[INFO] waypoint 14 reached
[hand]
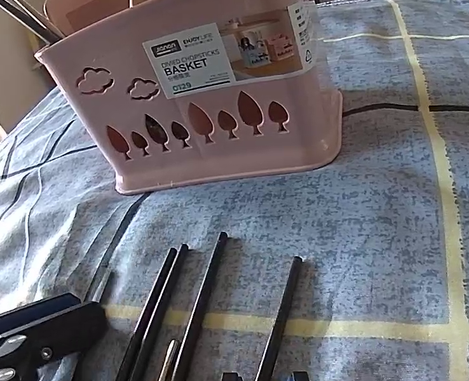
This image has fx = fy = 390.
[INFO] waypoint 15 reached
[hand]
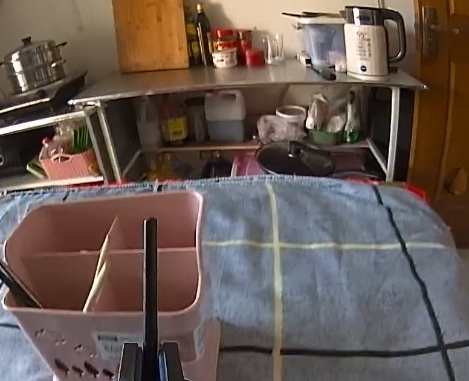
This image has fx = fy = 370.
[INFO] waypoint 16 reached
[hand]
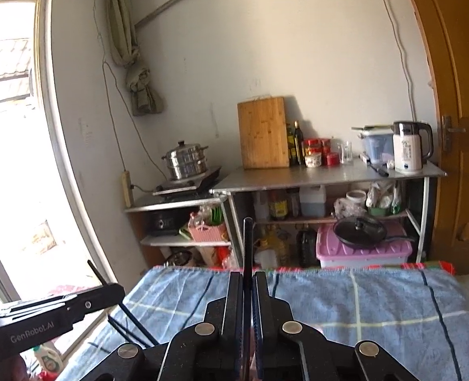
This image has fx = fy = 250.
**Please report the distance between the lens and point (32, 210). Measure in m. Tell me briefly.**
It's roughly 2.777 meters from the lens.

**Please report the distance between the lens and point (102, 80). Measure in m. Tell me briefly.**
Estimated at 1.359 meters.

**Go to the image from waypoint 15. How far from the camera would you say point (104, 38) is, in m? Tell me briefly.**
Maybe 1.538 meters.

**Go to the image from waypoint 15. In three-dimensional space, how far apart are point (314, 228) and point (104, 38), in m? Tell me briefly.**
1.469 meters

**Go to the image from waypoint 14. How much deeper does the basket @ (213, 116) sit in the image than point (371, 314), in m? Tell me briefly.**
Depth difference is 0.082 meters.

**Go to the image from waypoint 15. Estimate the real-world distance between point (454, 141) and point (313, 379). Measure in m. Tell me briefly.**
Around 1.352 meters.

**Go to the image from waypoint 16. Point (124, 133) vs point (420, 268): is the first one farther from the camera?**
yes

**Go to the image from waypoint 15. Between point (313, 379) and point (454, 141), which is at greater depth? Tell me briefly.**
Point (454, 141) is the farther one.

